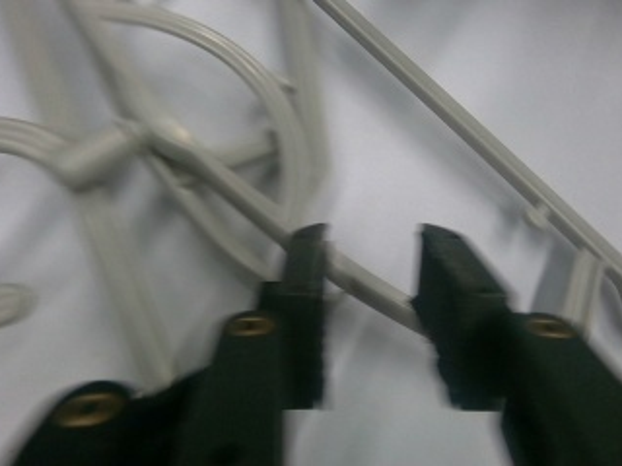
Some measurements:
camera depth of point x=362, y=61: 0.209m
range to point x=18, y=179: 0.176m
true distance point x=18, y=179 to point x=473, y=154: 0.193m
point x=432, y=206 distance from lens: 0.178m
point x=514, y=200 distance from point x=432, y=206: 0.038m
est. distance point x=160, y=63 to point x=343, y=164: 0.100m
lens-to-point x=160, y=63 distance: 0.203m
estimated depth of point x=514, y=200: 0.181m
